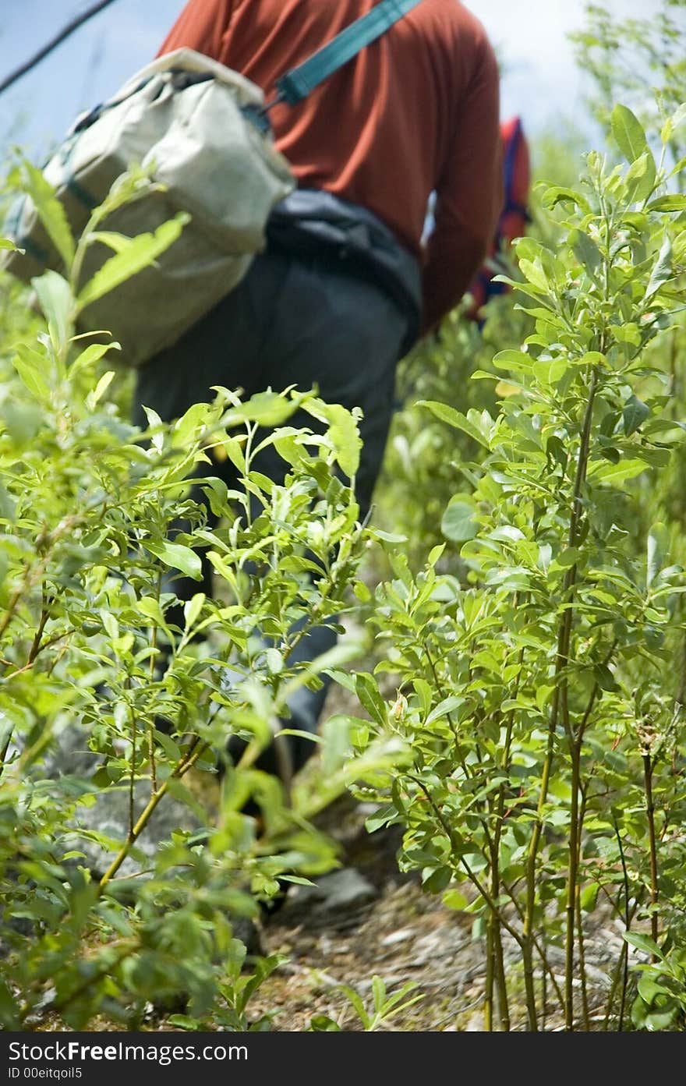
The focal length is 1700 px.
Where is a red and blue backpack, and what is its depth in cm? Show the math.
Position in the image: (508, 216)
Opposite edges: (480, 323), (519, 118)
Apparent size = √((519 - 480)² + (323 - 118)²) = 209 px
Actual size ≈ 50.6 cm
Distance from the camera = focal length · actual size / apparent size = 1700 · 50.6 / 209 = 411.6 cm
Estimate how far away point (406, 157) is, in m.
2.841
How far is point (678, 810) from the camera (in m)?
1.968
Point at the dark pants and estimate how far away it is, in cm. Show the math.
Position in the image: (282, 355)
Opposite edges: (291, 256), (295, 763)
Apparent size = √((295 - 291)² + (763 - 256)²) = 507 px
Actual size ≈ 83.8 cm
Distance from the camera = focal length · actual size / apparent size = 1700 · 83.8 / 507 = 281.0 cm
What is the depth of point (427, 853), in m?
1.914
